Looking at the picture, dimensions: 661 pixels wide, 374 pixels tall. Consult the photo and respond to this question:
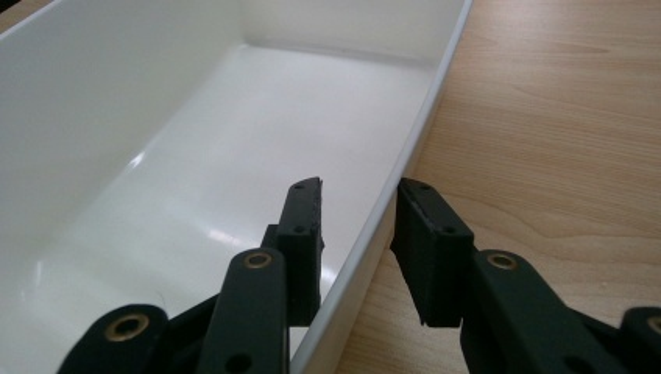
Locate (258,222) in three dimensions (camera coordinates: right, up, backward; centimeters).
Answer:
(-4.1, -2.0, -19.4)

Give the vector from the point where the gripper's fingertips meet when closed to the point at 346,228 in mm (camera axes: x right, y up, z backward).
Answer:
(0, -16, -71)

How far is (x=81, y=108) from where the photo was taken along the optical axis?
198 mm

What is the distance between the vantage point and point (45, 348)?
0.164m

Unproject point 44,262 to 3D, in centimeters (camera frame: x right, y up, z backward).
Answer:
(-16.4, -4.4, -19.4)

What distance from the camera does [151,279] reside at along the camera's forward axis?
0.180 m

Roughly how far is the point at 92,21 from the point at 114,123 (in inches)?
2.35

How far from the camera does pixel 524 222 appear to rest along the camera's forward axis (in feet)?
0.567

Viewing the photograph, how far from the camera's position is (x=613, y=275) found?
153 millimetres

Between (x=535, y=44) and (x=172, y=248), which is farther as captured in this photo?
(x=535, y=44)

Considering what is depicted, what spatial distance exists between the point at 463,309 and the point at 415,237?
0.063ft

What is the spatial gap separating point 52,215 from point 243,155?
0.115 meters

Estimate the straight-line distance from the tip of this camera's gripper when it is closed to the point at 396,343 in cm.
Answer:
7.5

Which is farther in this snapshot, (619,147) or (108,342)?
(619,147)

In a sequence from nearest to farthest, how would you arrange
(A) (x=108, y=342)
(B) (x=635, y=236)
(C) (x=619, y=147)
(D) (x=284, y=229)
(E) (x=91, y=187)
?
1. (A) (x=108, y=342)
2. (D) (x=284, y=229)
3. (B) (x=635, y=236)
4. (C) (x=619, y=147)
5. (E) (x=91, y=187)

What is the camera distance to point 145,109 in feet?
0.762

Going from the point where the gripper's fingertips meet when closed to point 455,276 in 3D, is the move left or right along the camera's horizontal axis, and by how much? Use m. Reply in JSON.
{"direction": "right", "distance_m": 0.019}

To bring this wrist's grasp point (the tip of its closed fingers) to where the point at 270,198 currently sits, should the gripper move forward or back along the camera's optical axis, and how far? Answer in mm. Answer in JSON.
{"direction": "forward", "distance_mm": 89}

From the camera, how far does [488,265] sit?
2.70 inches

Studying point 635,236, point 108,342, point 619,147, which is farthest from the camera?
point 619,147

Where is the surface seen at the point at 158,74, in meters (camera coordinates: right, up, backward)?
(-0.119, 0.078, -0.234)

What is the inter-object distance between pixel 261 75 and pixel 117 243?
15.8 cm

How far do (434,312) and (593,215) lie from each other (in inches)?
5.65

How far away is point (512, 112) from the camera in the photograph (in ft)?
0.708

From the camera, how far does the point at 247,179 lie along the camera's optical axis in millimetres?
212

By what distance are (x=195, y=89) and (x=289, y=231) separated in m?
0.228

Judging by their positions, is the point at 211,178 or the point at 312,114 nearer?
the point at 211,178
